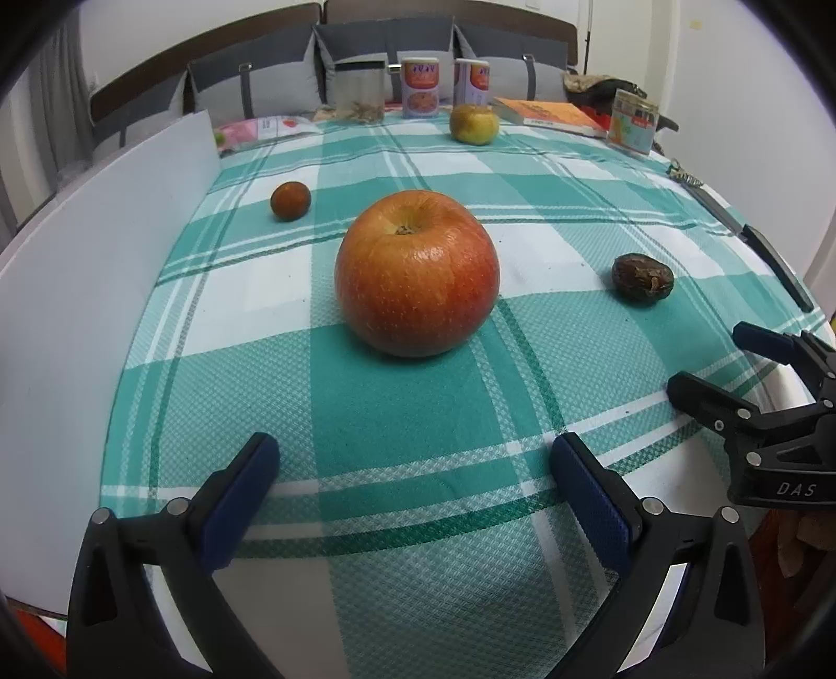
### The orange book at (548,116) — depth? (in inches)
about 18.0 in

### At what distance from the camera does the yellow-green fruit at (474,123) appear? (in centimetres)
about 31.4 cm

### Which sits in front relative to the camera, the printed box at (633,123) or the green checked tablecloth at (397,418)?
the green checked tablecloth

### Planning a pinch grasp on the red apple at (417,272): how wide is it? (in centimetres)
about 6.2 cm

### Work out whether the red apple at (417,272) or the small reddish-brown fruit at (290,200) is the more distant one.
the small reddish-brown fruit

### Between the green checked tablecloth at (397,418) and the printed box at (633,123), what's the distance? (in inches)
about 24.5 in

